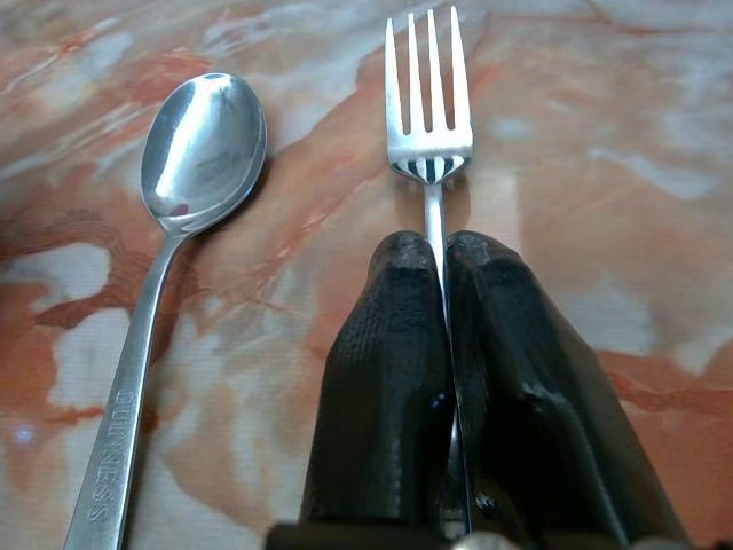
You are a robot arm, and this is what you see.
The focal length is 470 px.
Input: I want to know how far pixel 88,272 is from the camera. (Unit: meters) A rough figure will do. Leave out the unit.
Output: 0.13
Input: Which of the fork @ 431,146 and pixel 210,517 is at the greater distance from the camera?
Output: fork @ 431,146
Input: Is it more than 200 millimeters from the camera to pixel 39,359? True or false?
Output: false
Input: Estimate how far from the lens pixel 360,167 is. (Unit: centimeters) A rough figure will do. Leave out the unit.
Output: 14
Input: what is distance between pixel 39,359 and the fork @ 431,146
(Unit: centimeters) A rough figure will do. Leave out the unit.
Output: 12
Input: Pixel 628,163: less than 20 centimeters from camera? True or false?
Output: true
